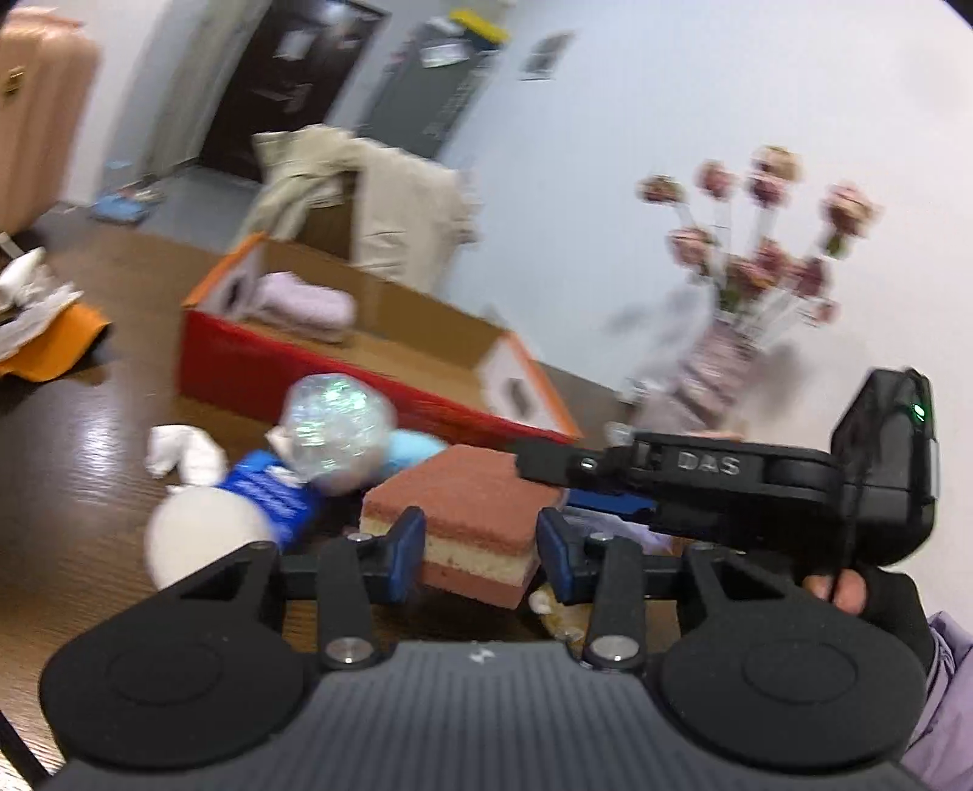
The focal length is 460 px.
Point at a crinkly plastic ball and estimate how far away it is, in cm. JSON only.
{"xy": [335, 420], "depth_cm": 23.4}
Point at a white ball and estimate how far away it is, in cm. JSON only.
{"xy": [201, 536], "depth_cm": 15.6}
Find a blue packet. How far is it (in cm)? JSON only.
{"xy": [268, 493], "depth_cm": 22.8}
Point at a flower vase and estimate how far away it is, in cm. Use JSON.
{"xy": [730, 365], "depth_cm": 69.2}
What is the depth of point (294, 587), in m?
0.089
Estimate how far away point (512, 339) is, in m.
0.555
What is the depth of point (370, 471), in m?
0.254
